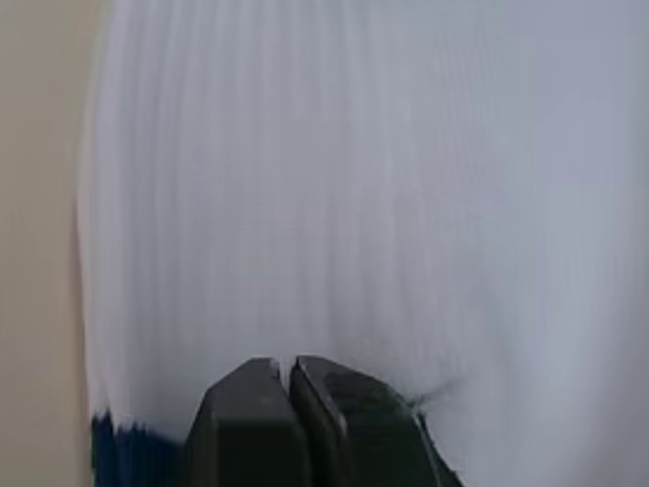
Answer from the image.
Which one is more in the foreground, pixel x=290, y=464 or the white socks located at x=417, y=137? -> pixel x=290, y=464
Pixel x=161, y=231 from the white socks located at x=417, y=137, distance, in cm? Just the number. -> 3.3
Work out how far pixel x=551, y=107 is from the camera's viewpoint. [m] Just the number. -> 0.121
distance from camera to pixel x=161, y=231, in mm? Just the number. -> 108
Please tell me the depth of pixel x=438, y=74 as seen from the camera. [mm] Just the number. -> 122
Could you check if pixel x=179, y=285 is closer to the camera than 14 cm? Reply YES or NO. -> YES
